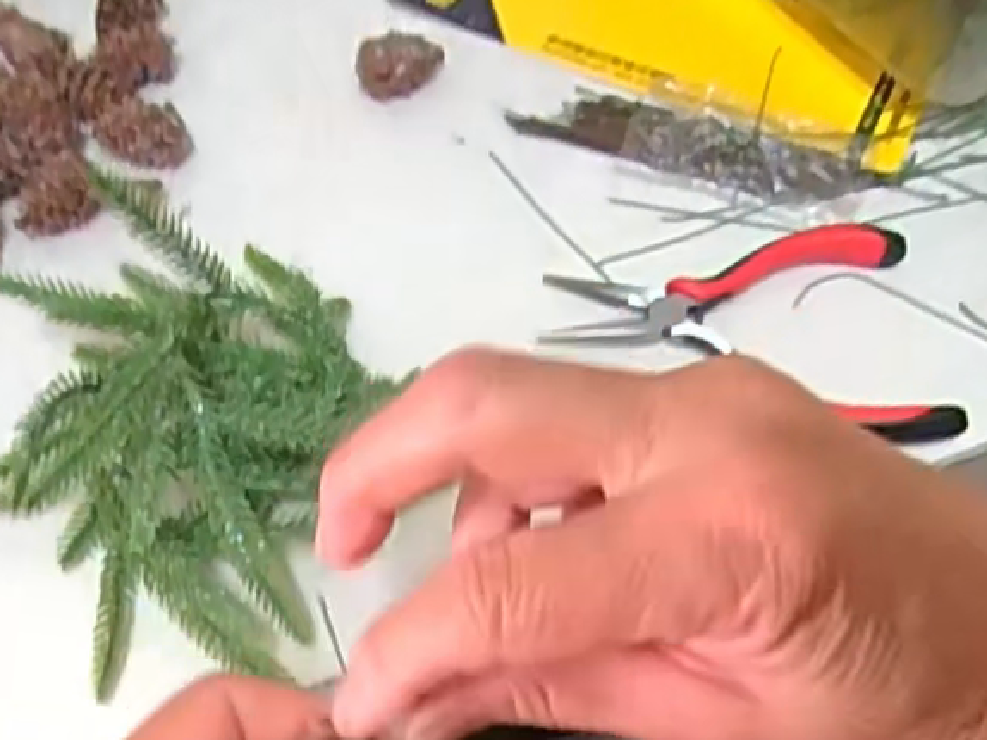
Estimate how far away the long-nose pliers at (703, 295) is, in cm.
35.2
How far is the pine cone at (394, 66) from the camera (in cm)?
40.4
